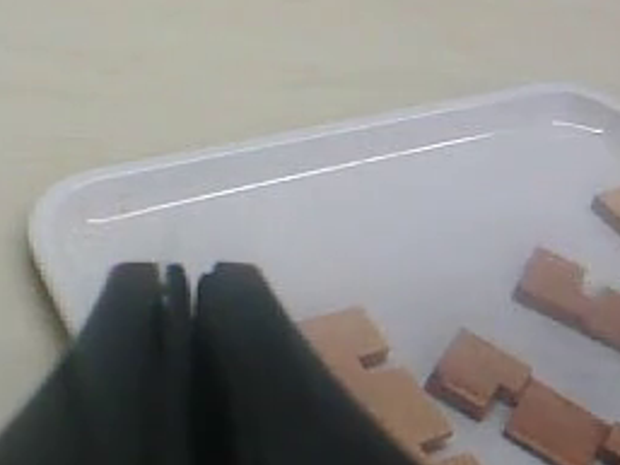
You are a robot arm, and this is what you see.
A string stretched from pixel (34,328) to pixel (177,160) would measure 8.6 cm.
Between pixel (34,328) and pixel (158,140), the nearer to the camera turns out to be pixel (34,328).
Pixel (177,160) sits 41.3 cm from the camera.
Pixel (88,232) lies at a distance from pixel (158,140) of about 6.3 cm.
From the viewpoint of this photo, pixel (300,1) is 53.8 cm away.
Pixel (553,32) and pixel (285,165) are 18.8 cm apart.
